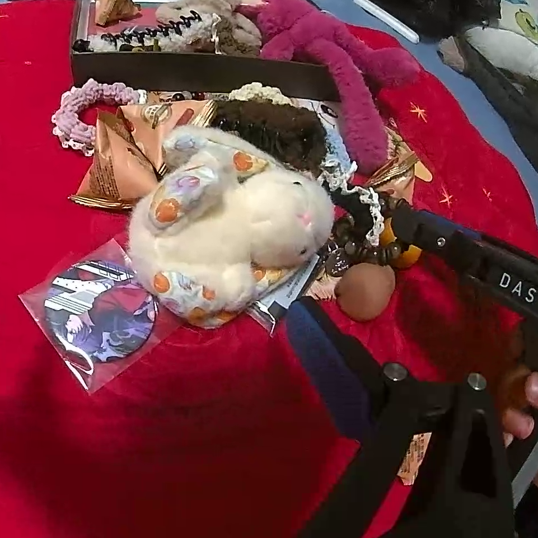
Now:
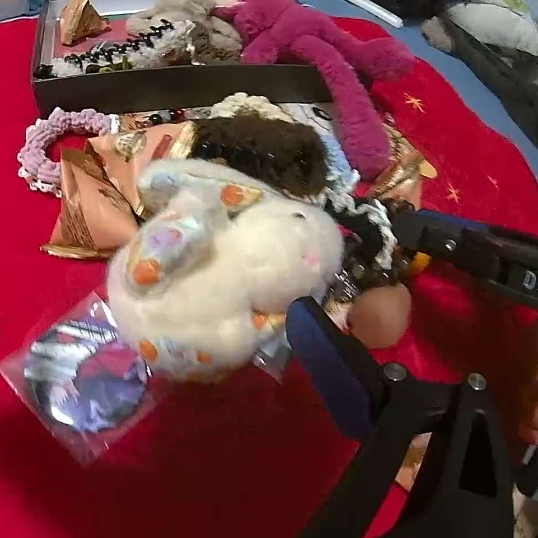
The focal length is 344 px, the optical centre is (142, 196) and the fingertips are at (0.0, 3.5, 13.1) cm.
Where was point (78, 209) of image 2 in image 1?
[109, 163]
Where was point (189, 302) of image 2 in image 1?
[200, 242]
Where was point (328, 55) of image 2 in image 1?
[339, 57]
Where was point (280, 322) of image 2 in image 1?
[275, 278]
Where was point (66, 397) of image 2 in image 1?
[81, 327]
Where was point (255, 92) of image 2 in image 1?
[269, 83]
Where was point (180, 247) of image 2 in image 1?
[198, 192]
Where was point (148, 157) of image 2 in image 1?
[173, 124]
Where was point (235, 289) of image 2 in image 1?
[240, 238]
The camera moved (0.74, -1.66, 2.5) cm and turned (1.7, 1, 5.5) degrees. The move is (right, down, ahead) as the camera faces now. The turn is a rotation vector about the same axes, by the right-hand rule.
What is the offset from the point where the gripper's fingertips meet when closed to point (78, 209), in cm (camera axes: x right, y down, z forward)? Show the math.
Match in image 1: (109, 163)
Lens distortion: small
Without the rotation = (109, 163) rotated by (-1.7, -1, -5.5) degrees = (100, 177)
Disparity in y = 177 - 209 = -32 px
Pixels from centre = 177 - 196 = -19 px
Depth = (focal length × move down - pixels from centre × move ahead) / disparity = (344 × (-1.66) - (-19) × 2.5) / (-32) = (-571.04 - (-47.5)) / (-32) = -523.54 / (-32) = 16.4 cm
Right of the camera = (x - centre x) × depth / focal length = (78 - 142) × 16.4 / 344 = -3.1 cm
Down from the camera = (y - centre y) × depth / focal length = (209 - 196) × 16.4 / 344 = 0.6 cm
Offset = (right, down, depth) - fingertips = (-3.1, 0.6, 16.4) - (0.0, 3.5, 13.1) = (-3.1, -2.9, 3.3) cm
Between the fingers? no
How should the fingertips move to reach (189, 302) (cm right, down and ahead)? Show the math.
Match in image 1: (200, 242)
Lens distortion: small
Without the rotation = (200, 242) rotated by (-1.7, -1, -5.5) degrees = (199, 247)
Disparity in y = 247 - 302 = -55 px
Pixels from centre = 247 - 196 = 51 px
Depth = (focal length × move down - pixels from centre × move ahead) / disparity = (344 × (-1.66) - 51 × 2.5) / (-55) = (-571.04 - 127.5) / (-55) = -698.54 / (-55) = 12.7 cm
Right of the camera = (x - centre x) × depth / focal length = (189 - 142) × 12.7 / 344 = 1.7 cm
Down from the camera = (y - centre y) × depth / focal length = (302 - 196) × 12.7 / 344 = 3.9 cm
Offset = (right, down, depth) - fingertips = (1.7, 3.9, 12.7) - (0.0, 3.5, 13.1) = (1.7, 0.4, -0.4) cm
Between the fingers? yes
